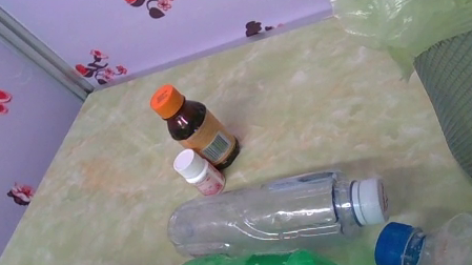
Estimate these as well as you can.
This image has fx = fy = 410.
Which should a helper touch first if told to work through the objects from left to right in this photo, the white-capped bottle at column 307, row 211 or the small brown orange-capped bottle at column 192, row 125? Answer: the small brown orange-capped bottle
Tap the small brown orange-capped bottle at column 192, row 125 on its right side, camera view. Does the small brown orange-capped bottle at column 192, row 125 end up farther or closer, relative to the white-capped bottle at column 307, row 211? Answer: farther
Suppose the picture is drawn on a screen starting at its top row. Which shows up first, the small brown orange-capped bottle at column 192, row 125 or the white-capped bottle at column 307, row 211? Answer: the small brown orange-capped bottle
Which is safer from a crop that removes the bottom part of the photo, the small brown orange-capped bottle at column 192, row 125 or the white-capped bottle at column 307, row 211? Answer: the small brown orange-capped bottle
